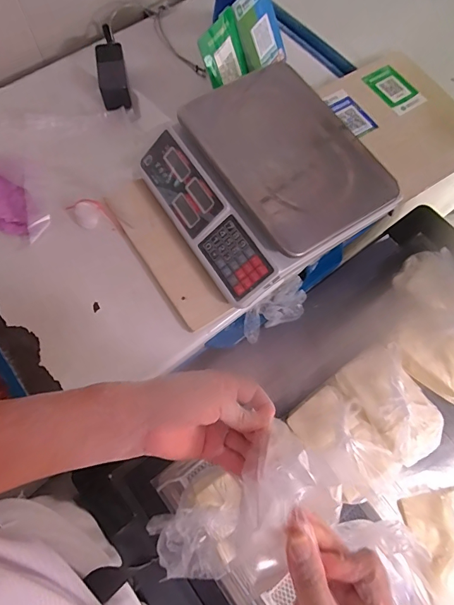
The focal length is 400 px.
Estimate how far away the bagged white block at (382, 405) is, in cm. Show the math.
Edge pixels: (359, 356), (427, 456)
Actual size ≈ 18.9 cm
Size in the image = √((427 - 359)² + (456 - 356)²) = 121 px
Distance from the camera = focal length · actual size / size in the image = 400 · 18.9 / 121 = 62.5 cm
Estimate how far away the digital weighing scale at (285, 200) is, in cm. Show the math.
Edge pixels: (181, 234), (344, 123)
Actual size ≈ 32.0 cm
Size in the image = √((344 - 181)² + (234 - 123)²) = 197 px
Distance from the camera = focal length · actual size / size in the image = 400 · 32.0 / 197 = 65.0 cm
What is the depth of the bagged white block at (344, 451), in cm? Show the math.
Edge pixels: (309, 398), (381, 493)
Actual size ≈ 17.7 cm
Size in the image = √((381 - 309)² + (493 - 398)²) = 119 px
Distance from the camera = focal length · actual size / size in the image = 400 · 17.7 / 119 = 59.5 cm
